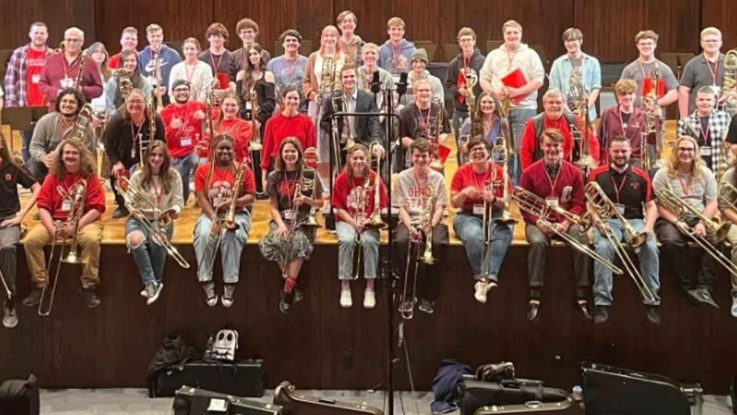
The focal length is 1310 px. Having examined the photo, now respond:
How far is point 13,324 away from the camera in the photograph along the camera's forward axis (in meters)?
8.81

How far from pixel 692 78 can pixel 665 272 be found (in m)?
2.53

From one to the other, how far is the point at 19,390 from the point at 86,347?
2546mm

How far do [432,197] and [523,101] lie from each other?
2.21 meters

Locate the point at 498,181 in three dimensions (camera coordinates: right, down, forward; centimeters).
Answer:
(88, -17, 882)

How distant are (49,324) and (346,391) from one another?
2.10m

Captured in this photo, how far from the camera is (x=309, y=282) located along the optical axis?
8.94m

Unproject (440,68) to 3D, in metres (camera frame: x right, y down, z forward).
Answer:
(0.71, -1.37, 12.91)

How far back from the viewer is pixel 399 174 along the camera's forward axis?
8.87 metres

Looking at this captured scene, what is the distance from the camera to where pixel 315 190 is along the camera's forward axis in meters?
8.85

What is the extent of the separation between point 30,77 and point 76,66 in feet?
1.80

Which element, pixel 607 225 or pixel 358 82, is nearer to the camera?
pixel 607 225

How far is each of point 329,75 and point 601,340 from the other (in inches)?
128

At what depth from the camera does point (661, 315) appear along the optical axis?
886 centimetres

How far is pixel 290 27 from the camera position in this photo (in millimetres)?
15902

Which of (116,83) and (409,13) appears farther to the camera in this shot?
(409,13)

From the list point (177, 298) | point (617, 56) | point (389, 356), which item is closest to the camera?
point (389, 356)

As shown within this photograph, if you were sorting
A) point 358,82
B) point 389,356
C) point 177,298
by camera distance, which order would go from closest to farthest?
point 389,356, point 177,298, point 358,82

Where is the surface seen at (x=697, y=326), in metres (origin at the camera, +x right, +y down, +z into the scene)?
(2.23, 0.81, 8.87)

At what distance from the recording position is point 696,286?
28.3ft

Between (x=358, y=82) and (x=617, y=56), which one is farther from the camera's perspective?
(x=617, y=56)

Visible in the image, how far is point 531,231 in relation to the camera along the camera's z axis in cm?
870

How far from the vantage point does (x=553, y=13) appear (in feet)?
51.7
